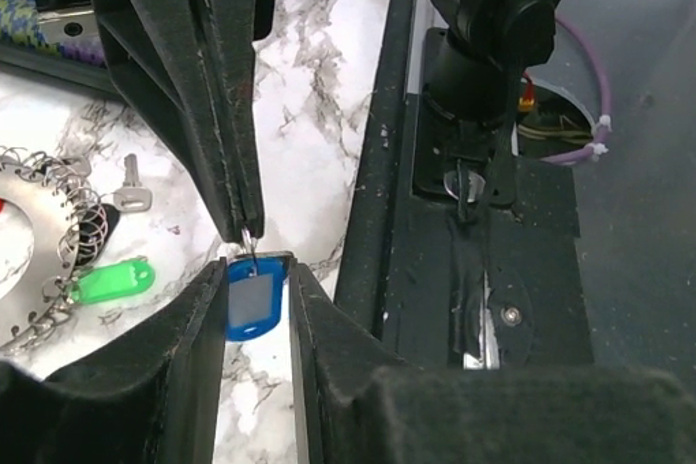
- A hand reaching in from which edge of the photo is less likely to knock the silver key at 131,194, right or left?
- Right
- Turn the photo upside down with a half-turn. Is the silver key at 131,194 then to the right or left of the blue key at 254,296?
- Right
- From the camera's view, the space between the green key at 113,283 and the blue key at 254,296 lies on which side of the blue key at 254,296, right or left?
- Left
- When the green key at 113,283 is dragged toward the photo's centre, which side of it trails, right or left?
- Left
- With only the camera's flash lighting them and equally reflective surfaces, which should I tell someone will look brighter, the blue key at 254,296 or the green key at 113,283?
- The blue key
